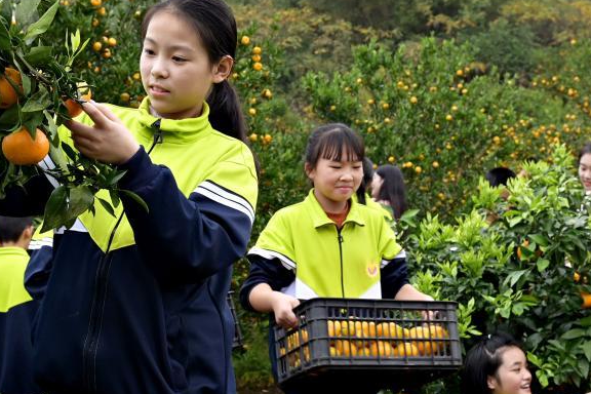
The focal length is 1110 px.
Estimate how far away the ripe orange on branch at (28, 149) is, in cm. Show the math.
Edges: (1, 146), (49, 146)
Physical size ≈ 6.7 cm
Size in the image = 49 − 1 = 48 px
Distance = focal length × physical size / size in the image = 1110 × 6.7 / 48 = 154.9 cm
